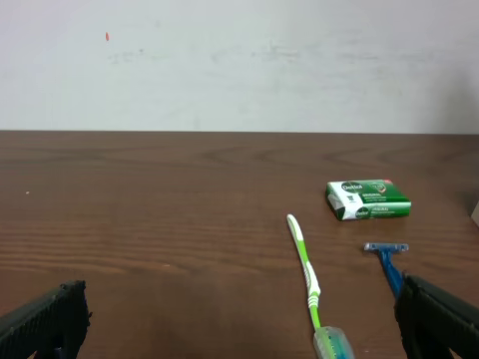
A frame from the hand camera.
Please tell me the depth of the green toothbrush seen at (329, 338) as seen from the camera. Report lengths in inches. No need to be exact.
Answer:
The depth is 10in.
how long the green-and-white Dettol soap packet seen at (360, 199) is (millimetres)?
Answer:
94mm end to end.
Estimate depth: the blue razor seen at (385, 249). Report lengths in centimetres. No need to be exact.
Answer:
Roughly 34cm.
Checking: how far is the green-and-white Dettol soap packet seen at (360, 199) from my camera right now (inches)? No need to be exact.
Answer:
Looks like 15in.
